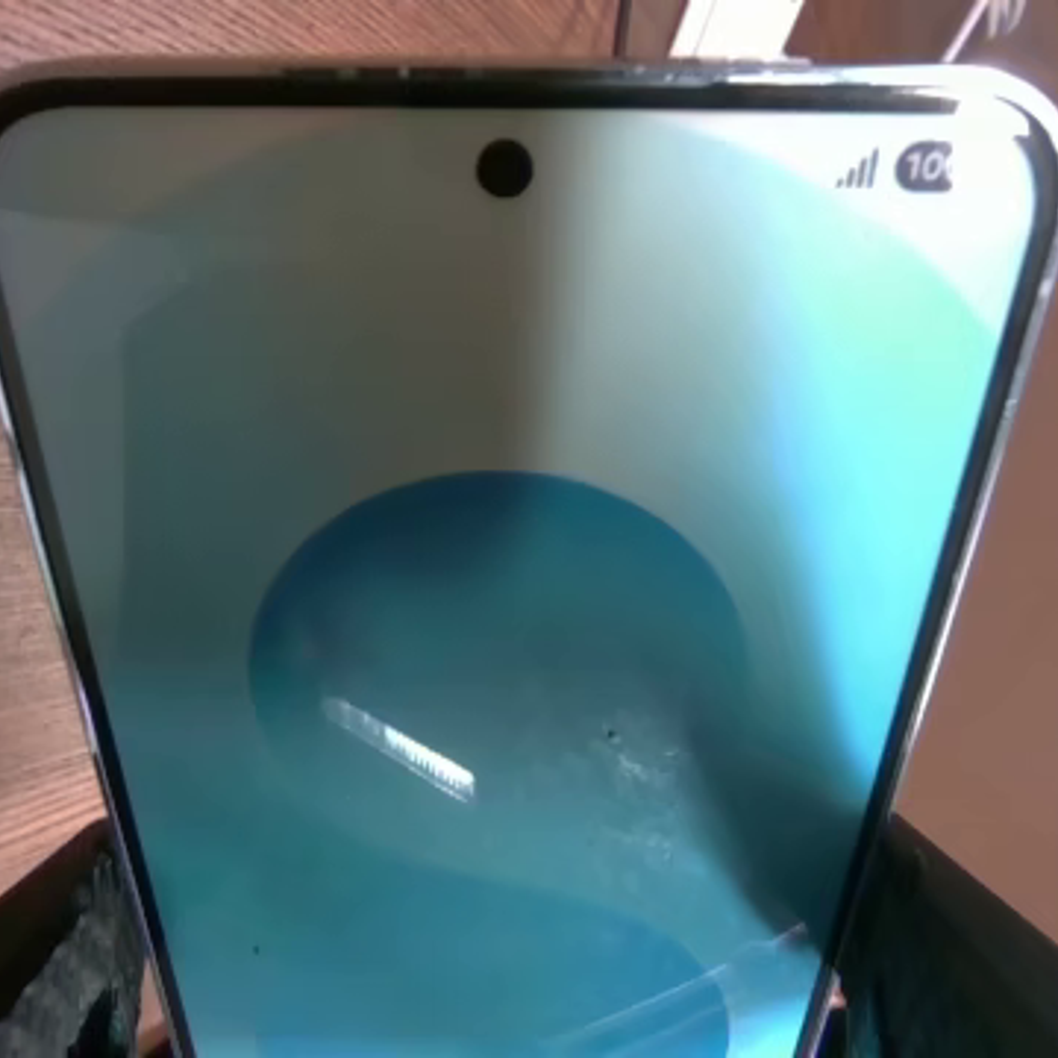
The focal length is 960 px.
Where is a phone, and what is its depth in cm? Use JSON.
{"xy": [506, 362], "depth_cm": 7.0}
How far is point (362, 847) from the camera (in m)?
0.092
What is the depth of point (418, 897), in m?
0.095
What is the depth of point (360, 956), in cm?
9.9
